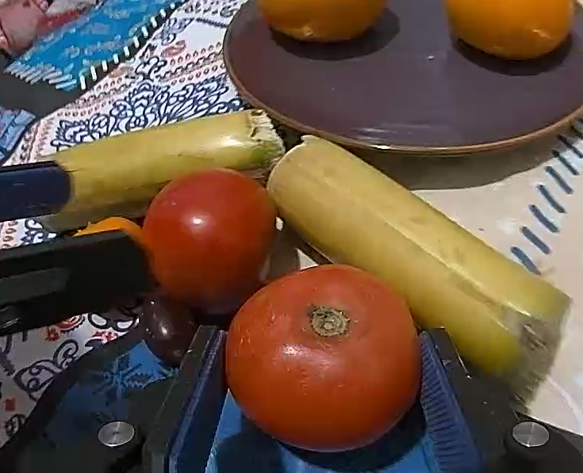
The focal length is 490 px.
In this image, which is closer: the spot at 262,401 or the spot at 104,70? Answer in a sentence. The spot at 262,401 is in front.
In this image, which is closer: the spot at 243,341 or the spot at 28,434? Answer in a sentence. The spot at 243,341 is in front.
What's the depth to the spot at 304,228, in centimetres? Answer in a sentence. I'd estimate 15.8 cm.
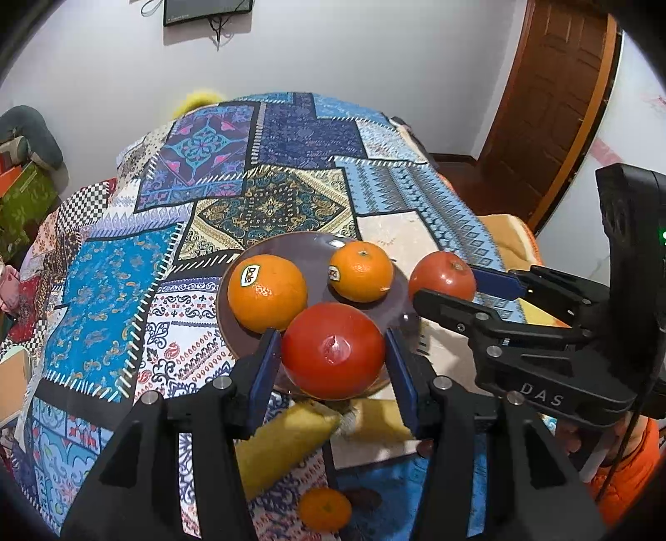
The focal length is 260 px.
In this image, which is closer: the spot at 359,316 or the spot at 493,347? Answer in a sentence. The spot at 493,347 is in front.
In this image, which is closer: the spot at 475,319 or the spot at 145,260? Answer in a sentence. The spot at 475,319 is in front.
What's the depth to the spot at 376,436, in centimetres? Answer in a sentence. I'd estimate 15.2 cm.
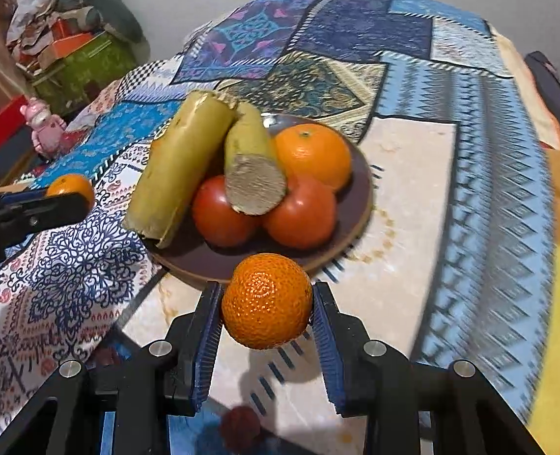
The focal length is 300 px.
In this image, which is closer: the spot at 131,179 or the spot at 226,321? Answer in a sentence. The spot at 226,321 is in front.
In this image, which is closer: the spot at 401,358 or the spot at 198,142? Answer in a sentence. The spot at 401,358 is in front.
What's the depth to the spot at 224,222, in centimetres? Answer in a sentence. I'd estimate 18.7 cm.
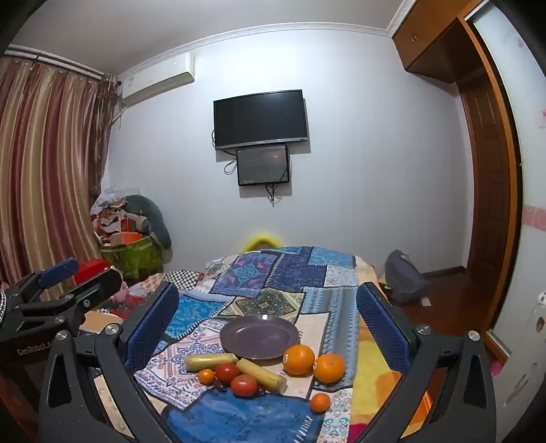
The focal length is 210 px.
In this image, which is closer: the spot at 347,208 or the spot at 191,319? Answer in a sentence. The spot at 191,319 is in front.
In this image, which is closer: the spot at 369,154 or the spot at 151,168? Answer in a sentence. The spot at 369,154 is in front.
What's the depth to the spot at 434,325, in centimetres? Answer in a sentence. I'd estimate 99.2 cm.
